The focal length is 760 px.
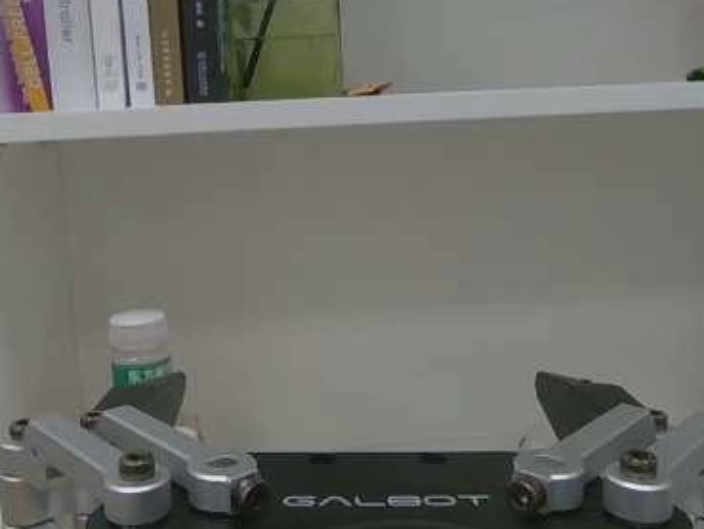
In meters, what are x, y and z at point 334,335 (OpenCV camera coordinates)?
(-0.018, 0.070, 0.762)

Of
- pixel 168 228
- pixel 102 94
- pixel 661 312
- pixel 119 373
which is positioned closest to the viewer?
pixel 119 373

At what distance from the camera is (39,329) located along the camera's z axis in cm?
60.4

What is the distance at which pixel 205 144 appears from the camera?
0.709 m

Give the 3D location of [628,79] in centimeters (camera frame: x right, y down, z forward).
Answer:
(26.9, -18.1, 73.2)

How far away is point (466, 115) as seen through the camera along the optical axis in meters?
0.495

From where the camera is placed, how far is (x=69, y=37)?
19.89 inches

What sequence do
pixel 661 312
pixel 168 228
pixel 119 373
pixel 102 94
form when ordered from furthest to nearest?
1. pixel 661 312
2. pixel 168 228
3. pixel 102 94
4. pixel 119 373

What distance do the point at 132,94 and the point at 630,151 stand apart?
0.503 m

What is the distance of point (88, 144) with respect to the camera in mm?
696

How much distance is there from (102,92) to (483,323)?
446 millimetres

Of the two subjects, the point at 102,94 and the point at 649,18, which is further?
the point at 649,18

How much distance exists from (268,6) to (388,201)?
241mm

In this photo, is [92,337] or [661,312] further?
[661,312]

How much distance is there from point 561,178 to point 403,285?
0.632 feet

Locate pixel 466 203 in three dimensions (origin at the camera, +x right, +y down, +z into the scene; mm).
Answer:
(113, -62, 754)

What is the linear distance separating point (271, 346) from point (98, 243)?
0.647ft

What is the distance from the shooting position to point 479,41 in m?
0.728

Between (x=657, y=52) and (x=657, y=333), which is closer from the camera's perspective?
(x=657, y=52)

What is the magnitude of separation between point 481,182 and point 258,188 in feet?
0.727

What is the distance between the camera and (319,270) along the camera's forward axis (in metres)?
0.748

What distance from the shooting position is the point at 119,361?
48.4cm

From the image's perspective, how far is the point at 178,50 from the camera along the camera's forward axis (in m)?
0.511
